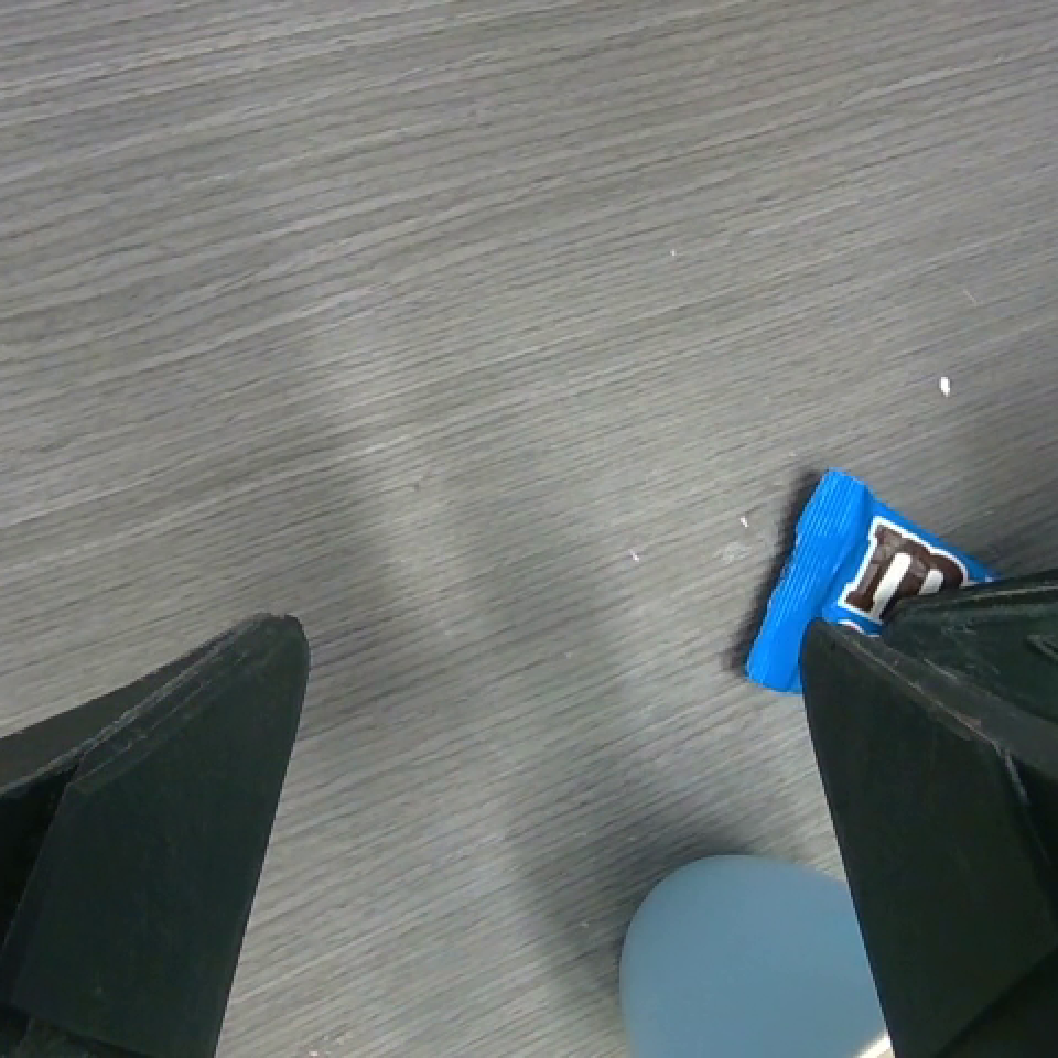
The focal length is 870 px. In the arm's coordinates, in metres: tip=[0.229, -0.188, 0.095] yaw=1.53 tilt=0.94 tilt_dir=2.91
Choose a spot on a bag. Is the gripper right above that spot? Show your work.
Bag: at (816, 578)
Spot straight below the gripper: (473, 614)
Error right in the image ≈ 0.096 m
Error up in the image ≈ 0.010 m
Image right, in the arm's axes = (cos(yaw), sin(yaw)) = (cos(1.53), sin(1.53)) = (0.041, 0.999)
Image up, in the arm's axes = (-sin(yaw), cos(yaw)) = (-0.999, 0.041)
Move = error right * image right + error up * image up = 0.096 * (0.041, 0.999) + 0.010 * (-0.999, 0.041) = (-0.006, 0.096) m
Target = tip + move = (0.229, -0.188) + (-0.006, 0.096) = (0.223, -0.092) m
Distance to move = sqrt((-0.006)^2 + 0.096^2) = 0.096 m
Lined up (within 0.02 m)? 0.096 >= 0.02, so no
